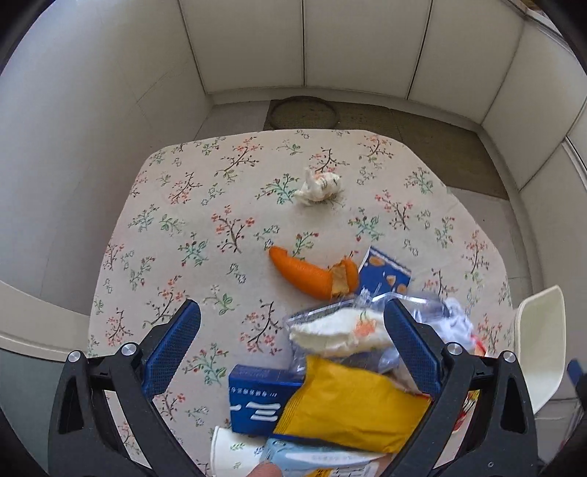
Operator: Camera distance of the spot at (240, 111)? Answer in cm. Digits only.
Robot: 78.0
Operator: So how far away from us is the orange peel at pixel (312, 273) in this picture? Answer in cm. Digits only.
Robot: 21.4
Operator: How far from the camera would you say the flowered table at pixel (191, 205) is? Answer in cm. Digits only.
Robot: 27.0
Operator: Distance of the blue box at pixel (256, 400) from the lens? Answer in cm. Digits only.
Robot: 15.1
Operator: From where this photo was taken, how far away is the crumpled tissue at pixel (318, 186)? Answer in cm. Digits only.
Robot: 23.6
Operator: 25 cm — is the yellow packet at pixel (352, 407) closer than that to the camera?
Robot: yes
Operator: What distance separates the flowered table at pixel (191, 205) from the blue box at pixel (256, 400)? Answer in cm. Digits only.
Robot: 23.6
